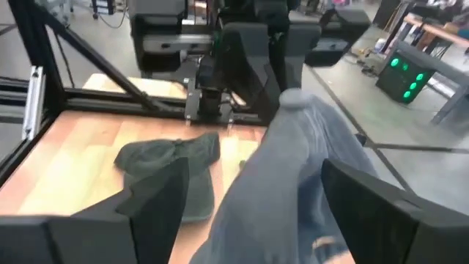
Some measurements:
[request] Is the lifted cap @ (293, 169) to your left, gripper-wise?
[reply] No
